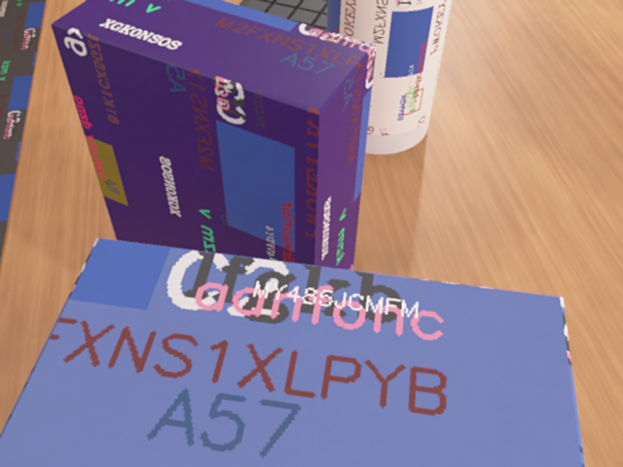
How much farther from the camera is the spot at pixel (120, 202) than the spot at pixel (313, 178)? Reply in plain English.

The depth of the spot at pixel (120, 202) minus the depth of the spot at pixel (313, 178) comes out to 0.063 meters.

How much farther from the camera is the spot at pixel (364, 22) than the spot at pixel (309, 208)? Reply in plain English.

The depth of the spot at pixel (364, 22) minus the depth of the spot at pixel (309, 208) comes out to 0.139 meters.

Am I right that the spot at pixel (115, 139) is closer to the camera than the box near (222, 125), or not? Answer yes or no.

no

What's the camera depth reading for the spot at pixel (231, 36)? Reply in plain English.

From the lens, the spot at pixel (231, 36) is about 0.202 meters away.

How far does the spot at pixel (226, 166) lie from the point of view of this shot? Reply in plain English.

The range from the camera to the spot at pixel (226, 166) is 0.212 meters.

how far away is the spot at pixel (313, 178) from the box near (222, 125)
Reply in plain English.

The Euclidean distance from the box near (222, 125) to the spot at pixel (313, 178) measures 0.032 meters.

